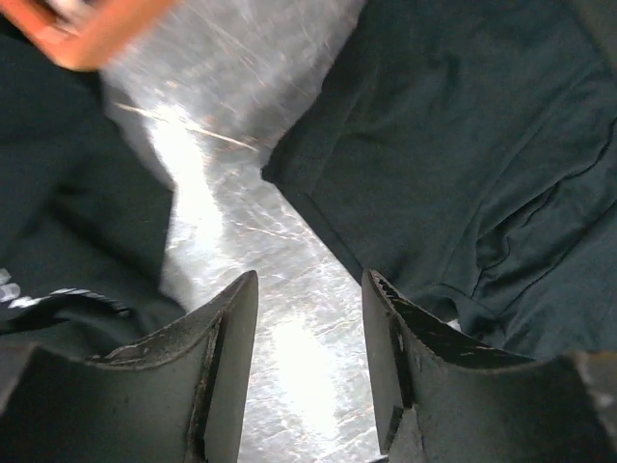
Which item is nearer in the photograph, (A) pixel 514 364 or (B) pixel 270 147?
(A) pixel 514 364

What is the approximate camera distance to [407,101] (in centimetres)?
19.6

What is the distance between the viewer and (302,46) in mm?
178

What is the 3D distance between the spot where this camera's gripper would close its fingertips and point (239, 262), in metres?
0.083

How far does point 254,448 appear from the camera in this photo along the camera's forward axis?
29.3cm

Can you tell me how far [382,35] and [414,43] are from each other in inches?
0.68

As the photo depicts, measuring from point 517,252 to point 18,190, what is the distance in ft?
0.906

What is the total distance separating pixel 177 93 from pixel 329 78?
72mm

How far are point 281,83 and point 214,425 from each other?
152mm

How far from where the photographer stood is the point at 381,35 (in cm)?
17.8

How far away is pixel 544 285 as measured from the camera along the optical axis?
267 mm

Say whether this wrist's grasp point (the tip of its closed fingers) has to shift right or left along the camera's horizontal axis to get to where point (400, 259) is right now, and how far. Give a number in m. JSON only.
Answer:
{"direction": "right", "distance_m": 0.056}

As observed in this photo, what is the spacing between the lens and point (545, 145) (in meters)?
0.221

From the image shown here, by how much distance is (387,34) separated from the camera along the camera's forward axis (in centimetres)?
17.9

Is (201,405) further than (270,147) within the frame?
No

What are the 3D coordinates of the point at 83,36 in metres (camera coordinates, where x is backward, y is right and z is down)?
(-0.120, -0.074, -0.063)

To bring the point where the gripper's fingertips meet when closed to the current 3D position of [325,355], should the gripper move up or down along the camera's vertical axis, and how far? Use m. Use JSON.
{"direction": "down", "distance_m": 0.067}

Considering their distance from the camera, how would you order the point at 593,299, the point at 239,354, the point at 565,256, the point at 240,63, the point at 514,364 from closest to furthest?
the point at 514,364 < the point at 239,354 < the point at 240,63 < the point at 565,256 < the point at 593,299

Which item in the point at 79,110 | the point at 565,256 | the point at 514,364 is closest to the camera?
the point at 514,364

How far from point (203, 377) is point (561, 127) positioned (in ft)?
0.779

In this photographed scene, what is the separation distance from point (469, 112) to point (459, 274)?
0.340ft

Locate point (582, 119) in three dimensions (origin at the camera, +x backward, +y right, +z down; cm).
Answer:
(-21.9, 15.8, -6.7)

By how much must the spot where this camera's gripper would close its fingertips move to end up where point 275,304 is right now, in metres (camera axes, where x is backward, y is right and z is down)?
(-0.088, -0.023, 0.026)

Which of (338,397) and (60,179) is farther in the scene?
(338,397)

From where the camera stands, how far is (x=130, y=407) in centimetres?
5.1

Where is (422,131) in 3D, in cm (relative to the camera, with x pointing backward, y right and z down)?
(-20.5, 5.9, -5.5)

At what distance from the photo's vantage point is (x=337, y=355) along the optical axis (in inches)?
10.50
